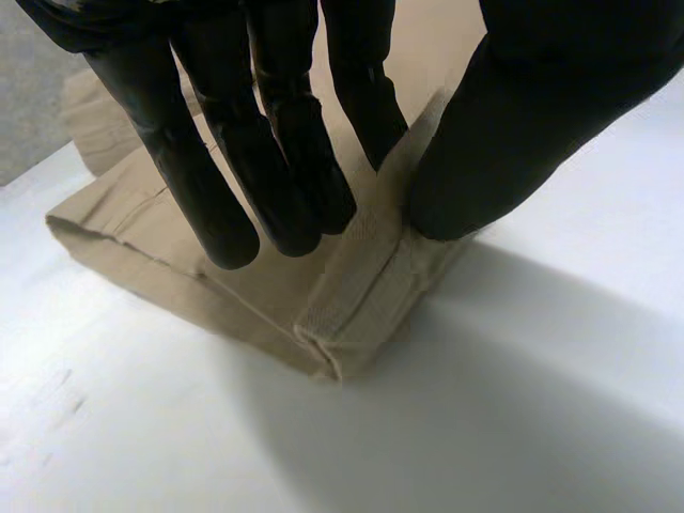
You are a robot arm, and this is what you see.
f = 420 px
**What is the distance between the camera and the spot at pixel (67, 65) (centimeters)? Reply in plain English.**
58.9 centimetres, roughly.

**I need the depth offset of the spot at pixel (18, 183) relative to the spot at pixel (220, 358), please. Use centimeters. Reply in plain English.**
The spot at pixel (18, 183) sits 27.2 centimetres further back.

**What's the camera's distance to the spot at pixel (245, 393) (centimeters)? Reply in plain English.**
Its depth is about 27.3 centimetres.

**Would the spot at pixel (1, 152) be farther from the viewpoint than the spot at pixel (154, 352)? Yes or no?**
Yes

**Next, the distance between the spot at pixel (182, 357) and the spot at pixel (1, 152). Use centimeters. Reply in plain English.**
approx 50.0 centimetres

**What's the camera depth reading for the spot at pixel (182, 357) (centimeters)? Reply in plain English.**
The depth is 30.1 centimetres.

